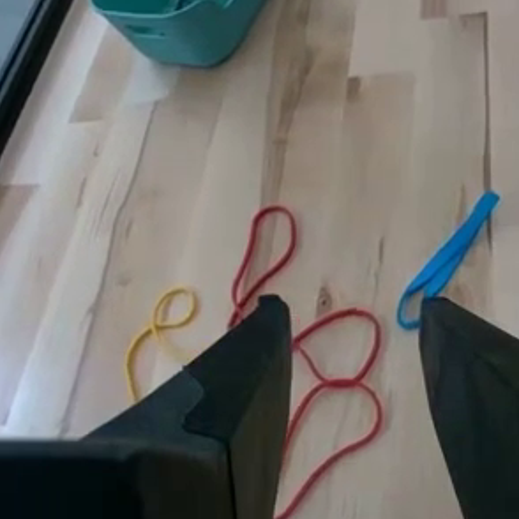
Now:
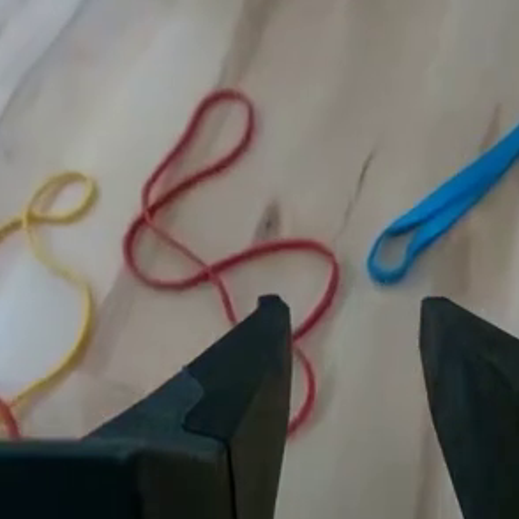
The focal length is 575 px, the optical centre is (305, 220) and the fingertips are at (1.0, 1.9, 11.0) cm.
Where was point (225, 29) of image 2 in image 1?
[256, 156]
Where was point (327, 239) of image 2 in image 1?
[366, 306]
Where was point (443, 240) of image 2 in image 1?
[444, 292]
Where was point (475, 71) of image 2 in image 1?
[442, 163]
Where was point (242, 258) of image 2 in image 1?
[312, 330]
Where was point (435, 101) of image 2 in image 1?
[419, 190]
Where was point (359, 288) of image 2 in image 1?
[394, 337]
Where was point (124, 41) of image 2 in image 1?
[183, 178]
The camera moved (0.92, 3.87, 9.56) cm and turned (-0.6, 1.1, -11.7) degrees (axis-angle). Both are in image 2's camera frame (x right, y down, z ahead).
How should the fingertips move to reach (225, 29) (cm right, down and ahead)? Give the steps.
In image 1: (256, 156)
Lens distortion: small
With the camera's turn undone = (256, 156) rotated by (0.6, -1.1, 11.7) degrees = (260, 140)
Parallax in y = 140 - 29 = 111 px
Pixels from centre = 140 - 220 = -80 px
Depth = (focal length * move down - pixels from centre * move ahead) / parallax = (575 * 3.87 - (-80) * 9.56) / 111 = (2225.25 - (-764.8)) / 111 = 2990.05 / 111 = 26.9 cm
Right of the camera = (x - centre x) * depth / focal length = (225 - 305) * 26.9 / 575 = -3.7 cm
Down from the camera = (y - centre y) * depth / focal length = (29 - 220) * 26.9 / 575 = -8.9 cm
Offset = (right, down, depth) - fingertips = (-3.7, -8.9, 26.9) - (1.0, 1.9, 11.0) = (-4.7, -10.8, 15.9) cm
Between the fingers? no
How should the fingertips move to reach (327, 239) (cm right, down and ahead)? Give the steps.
In image 1: (366, 306)
Lens distortion: small
With the camera's turn undone = (366, 306) rotated by (0.6, -1.1, 11.7) degrees = (337, 309)
Parallax in y = 309 - 239 = 70 px
Pixels from centre = 309 - 220 = 89 px
Depth = (focal length * move down - pixels from centre * move ahead) / parallax = (575 * 3.87 - 89 * 9.56) / 70 = (2225.25 - 850.84) / 70 = 1374.41 / 70 = 19.6 cm
Right of the camera = (x - centre x) * depth / focal length = (327 - 305) * 19.6 / 575 = 0.7 cm
Down from the camera = (y - centre y) * depth / focal length = (239 - 220) * 19.6 / 575 = 0.6 cm
Offset = (right, down, depth) - fingertips = (0.7, 0.6, 19.6) - (1.0, 1.9, 11.0) = (-0.3, -1.3, 8.6) cm
Between the fingers? no
